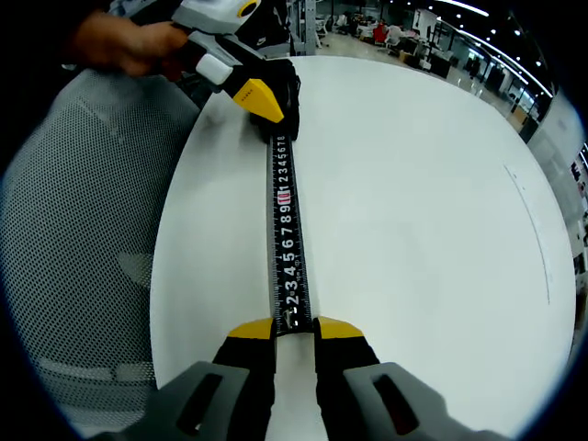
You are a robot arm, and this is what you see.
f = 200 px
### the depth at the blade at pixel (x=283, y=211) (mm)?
143 mm.

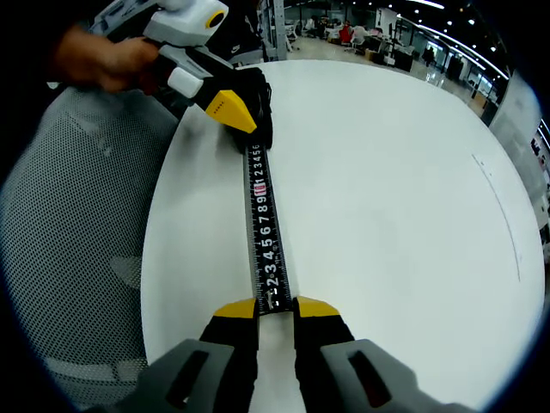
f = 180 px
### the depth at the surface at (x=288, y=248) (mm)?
145 mm.

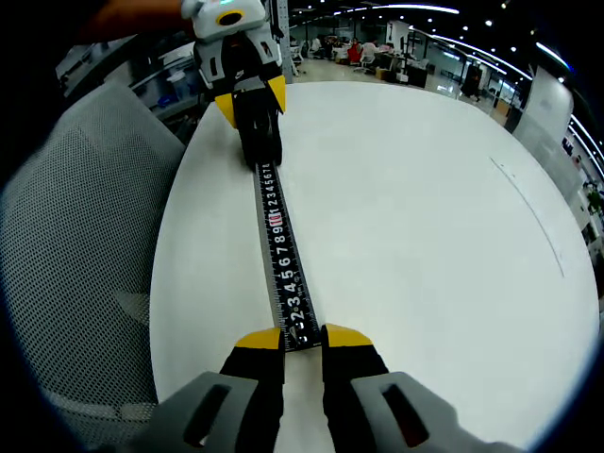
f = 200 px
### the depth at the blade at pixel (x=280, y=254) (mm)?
147 mm.

